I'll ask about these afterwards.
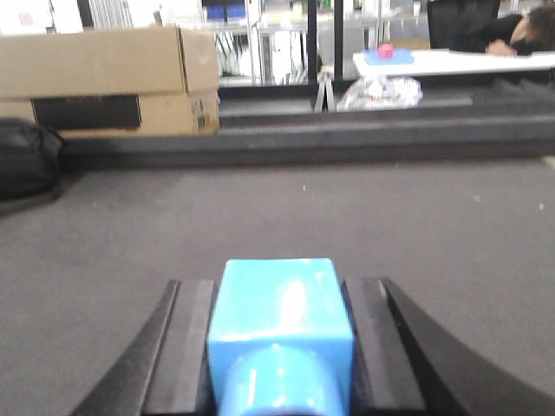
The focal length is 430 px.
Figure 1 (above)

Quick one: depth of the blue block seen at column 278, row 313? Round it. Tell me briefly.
0.09 metres, roughly.

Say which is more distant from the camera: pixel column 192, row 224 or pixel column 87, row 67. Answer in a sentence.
The farther one is pixel column 87, row 67.

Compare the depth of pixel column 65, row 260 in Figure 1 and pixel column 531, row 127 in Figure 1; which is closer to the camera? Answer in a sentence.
Pixel column 65, row 260 in Figure 1 is closest.

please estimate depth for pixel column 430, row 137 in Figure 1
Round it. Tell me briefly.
0.86 metres or so.

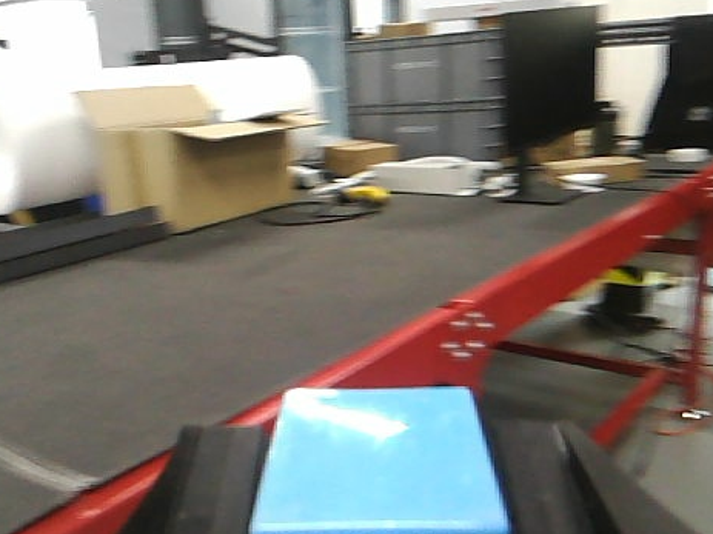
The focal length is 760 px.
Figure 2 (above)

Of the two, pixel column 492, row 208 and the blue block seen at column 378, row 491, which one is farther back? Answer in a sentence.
Pixel column 492, row 208 is further.

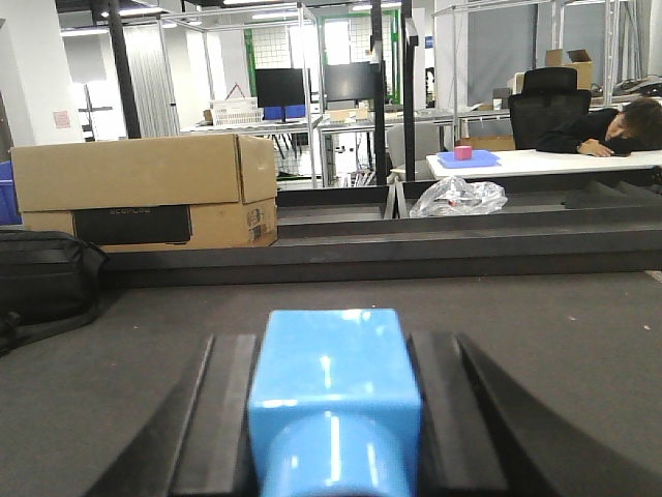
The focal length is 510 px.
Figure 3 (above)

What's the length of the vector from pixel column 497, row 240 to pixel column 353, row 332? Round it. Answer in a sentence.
My estimate is 0.86 metres.

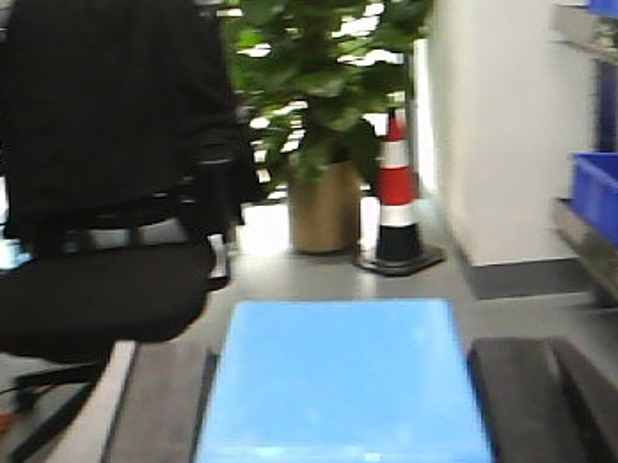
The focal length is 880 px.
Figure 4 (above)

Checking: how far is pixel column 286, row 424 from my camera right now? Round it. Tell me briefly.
About 0.09 metres from the camera.

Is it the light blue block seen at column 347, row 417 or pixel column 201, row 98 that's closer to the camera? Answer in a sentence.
The light blue block seen at column 347, row 417 is closer to the camera.

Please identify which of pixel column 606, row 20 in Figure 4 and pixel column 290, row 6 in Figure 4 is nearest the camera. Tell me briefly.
Pixel column 606, row 20 in Figure 4, I think.

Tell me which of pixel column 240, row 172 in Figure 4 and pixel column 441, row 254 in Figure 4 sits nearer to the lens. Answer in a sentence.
Pixel column 240, row 172 in Figure 4 is the nearer one.

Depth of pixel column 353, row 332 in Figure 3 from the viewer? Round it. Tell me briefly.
0.10 metres.

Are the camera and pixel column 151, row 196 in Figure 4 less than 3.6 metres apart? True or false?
true

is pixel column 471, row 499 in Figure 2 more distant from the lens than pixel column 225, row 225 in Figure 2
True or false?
false

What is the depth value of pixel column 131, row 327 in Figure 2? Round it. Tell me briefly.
Around 1.11 metres.

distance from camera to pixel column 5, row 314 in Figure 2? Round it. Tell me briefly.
Looks like 1.21 metres.

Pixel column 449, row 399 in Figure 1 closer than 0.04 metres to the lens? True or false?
false

